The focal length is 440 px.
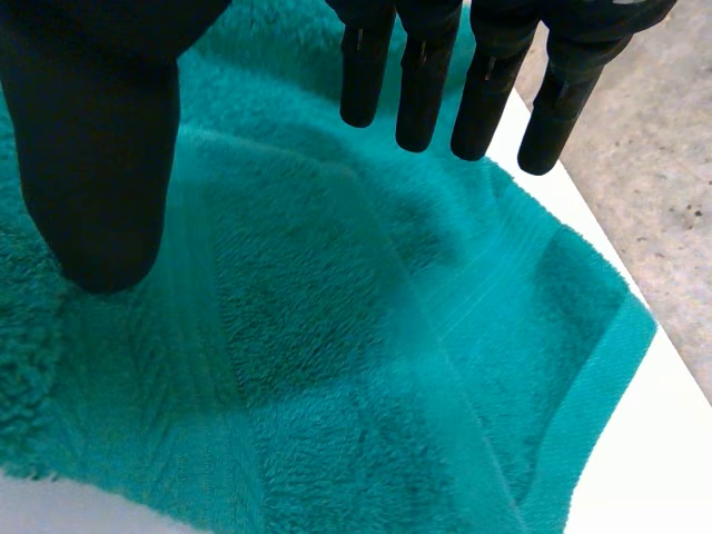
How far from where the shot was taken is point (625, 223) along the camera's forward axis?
449 mm

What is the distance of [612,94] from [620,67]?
0.088 feet

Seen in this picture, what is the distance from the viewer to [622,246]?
1.480 ft

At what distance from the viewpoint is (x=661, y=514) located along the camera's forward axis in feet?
0.76

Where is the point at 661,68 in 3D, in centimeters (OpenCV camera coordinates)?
(30.2, -19.0, 42.4)

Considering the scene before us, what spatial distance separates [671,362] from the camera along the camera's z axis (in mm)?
385

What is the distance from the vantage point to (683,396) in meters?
0.36

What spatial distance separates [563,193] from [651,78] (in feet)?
0.45

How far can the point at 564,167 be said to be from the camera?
1.636 ft

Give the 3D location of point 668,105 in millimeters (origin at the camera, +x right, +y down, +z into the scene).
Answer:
(305, -153, 419)

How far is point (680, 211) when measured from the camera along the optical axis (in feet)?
1.35

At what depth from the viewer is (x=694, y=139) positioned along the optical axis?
404 millimetres

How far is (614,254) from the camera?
0.45 metres

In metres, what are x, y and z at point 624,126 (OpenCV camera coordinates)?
(0.282, -0.142, 0.449)

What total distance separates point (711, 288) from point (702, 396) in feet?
0.32
